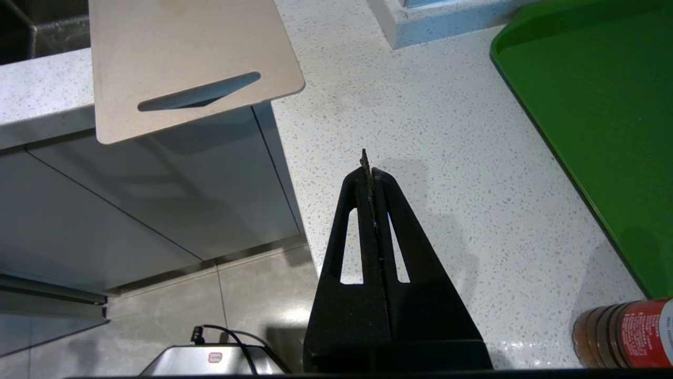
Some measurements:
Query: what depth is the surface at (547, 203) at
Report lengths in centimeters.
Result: Approx. 35.3 cm
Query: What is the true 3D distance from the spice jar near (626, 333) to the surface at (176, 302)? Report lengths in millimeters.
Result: Approx. 1226 mm
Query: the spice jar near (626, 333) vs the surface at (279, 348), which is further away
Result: The surface at (279, 348)
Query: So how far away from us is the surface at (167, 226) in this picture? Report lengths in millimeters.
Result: Approx. 726 mm
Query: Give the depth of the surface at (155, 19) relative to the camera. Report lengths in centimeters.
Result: Approx. 46.7 cm
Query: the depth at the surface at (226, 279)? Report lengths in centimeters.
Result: Approx. 119.7 cm
